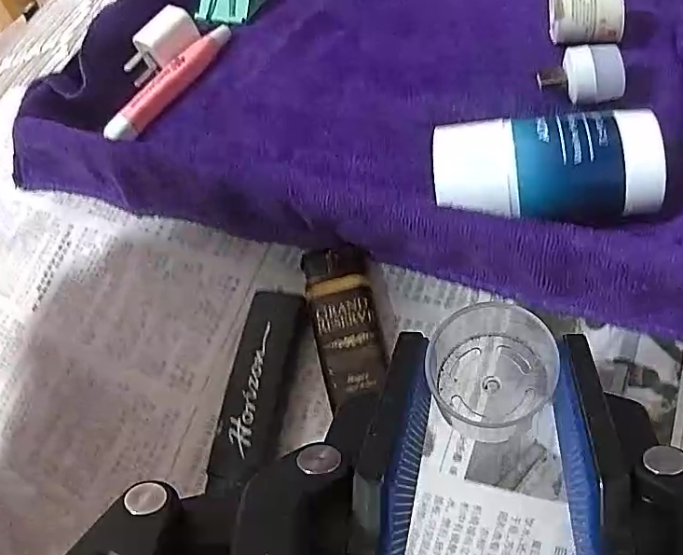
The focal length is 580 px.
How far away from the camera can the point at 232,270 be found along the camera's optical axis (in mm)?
231

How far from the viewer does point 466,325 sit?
0.128 meters

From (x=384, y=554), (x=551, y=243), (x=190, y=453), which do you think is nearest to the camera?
(x=384, y=554)

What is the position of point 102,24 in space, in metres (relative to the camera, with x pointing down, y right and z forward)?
(-0.139, -0.150, 0.296)

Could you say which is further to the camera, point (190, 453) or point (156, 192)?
point (156, 192)

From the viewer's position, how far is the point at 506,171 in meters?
0.169

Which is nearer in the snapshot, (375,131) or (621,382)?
(621,382)

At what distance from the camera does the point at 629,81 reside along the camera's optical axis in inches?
8.30

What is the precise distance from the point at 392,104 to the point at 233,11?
0.426ft

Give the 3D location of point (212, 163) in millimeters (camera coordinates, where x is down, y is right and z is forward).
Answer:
(-41, -49, 209)

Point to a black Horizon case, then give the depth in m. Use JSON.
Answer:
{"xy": [253, 392], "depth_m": 0.189}

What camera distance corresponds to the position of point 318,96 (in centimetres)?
25.6

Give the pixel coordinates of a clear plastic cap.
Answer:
(493, 373)

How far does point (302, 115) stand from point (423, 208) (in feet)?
0.349

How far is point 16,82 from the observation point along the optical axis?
0.376 m

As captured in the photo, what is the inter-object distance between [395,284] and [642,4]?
0.609 ft

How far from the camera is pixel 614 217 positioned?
167 millimetres

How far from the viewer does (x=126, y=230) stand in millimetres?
260

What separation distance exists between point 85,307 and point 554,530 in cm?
21.0
